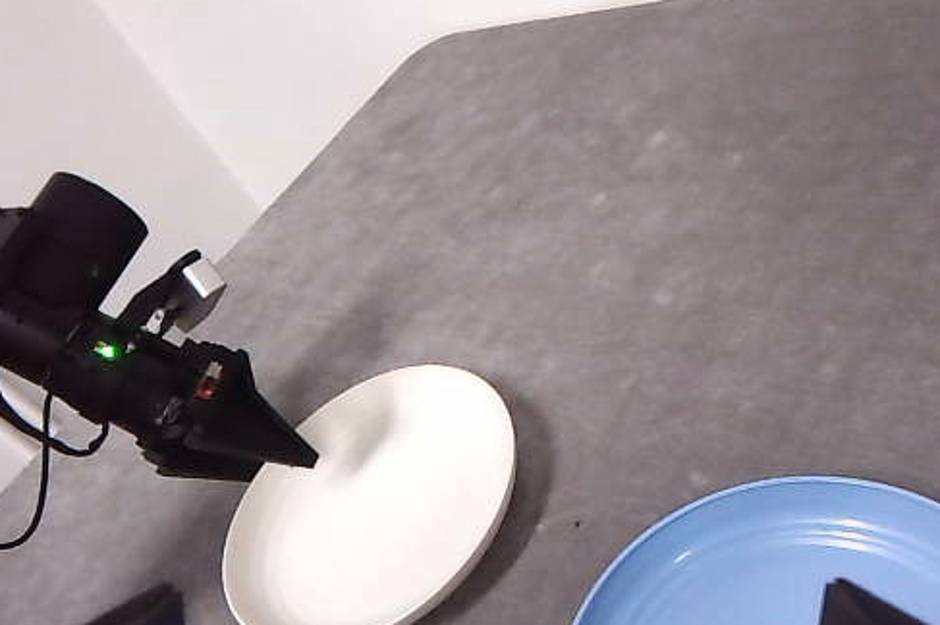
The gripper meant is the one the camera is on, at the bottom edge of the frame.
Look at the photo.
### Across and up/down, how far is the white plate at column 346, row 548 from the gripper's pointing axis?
left 9.4 cm and down 20.2 cm

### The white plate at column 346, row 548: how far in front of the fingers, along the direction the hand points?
35.4 cm

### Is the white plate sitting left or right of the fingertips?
left

